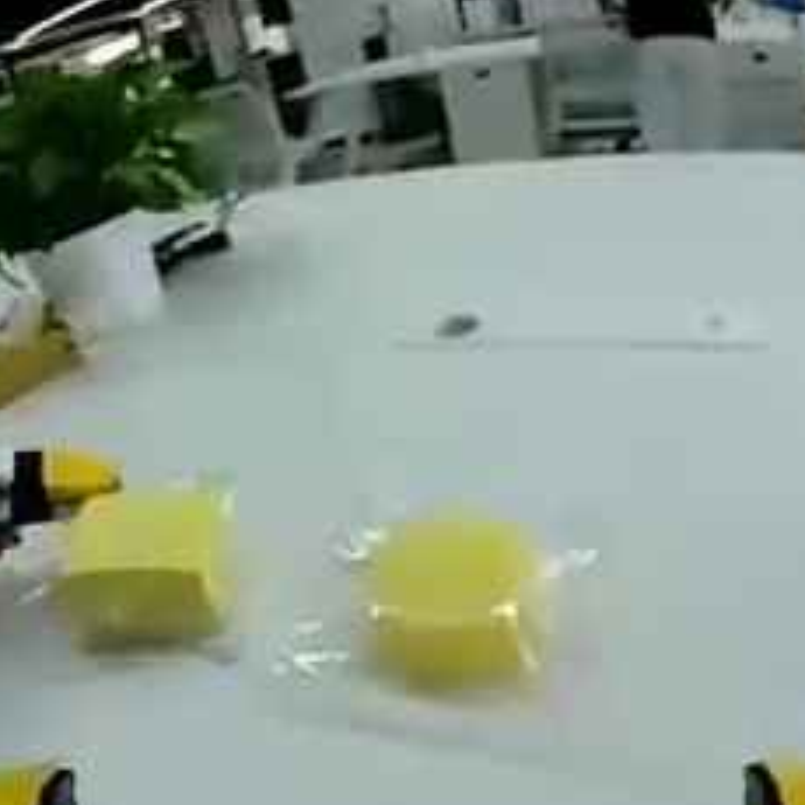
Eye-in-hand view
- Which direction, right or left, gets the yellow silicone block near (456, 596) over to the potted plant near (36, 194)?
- left
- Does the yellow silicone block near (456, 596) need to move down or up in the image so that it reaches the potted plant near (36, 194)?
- up
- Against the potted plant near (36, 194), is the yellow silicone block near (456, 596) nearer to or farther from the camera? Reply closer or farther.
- closer
